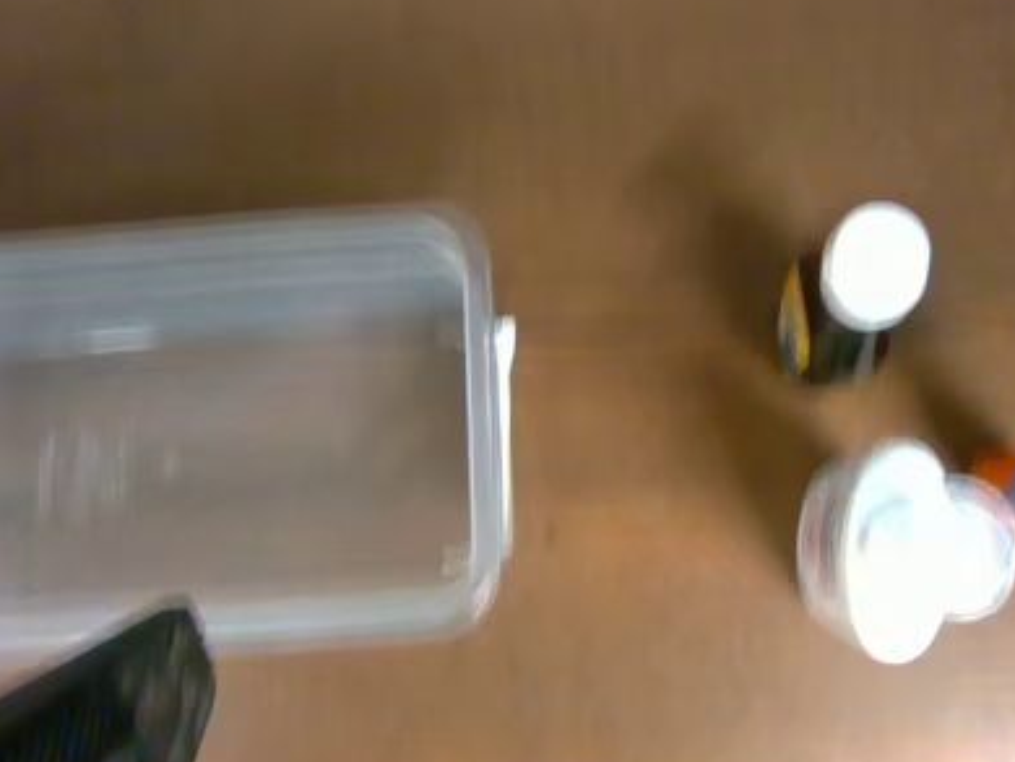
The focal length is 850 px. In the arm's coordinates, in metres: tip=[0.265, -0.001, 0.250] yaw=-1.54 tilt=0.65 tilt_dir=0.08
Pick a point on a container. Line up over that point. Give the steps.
Container: pixel (128, 417)
Spot straight below the gripper: (640, 563)
Gap right in the picture ≈ -0.227 m
Gap up in the picture ≈ 0.061 m
Picture right, in the arm's axes = (cos(yaw), sin(yaw)) = (cos(-1.54), sin(-1.54)) = (0.031, -1.000)
Picture up, in the arm's axes = (-sin(yaw), cos(yaw)) = (1.000, 0.031)
Move = gap right × picture right + gap up × picture up = -0.227 × (0.031, -1.000) + 0.061 × (1.000, 0.031) = (0.054, 0.229) m
New position = tip + move = (0.265, -0.001) + (0.054, 0.229) = (0.319, 0.228) m
Distance to move = √(0.054² + 0.229²) = 0.235 m
Lined up already (within 0.02 m)? 0.235 ≥ 0.02, so no
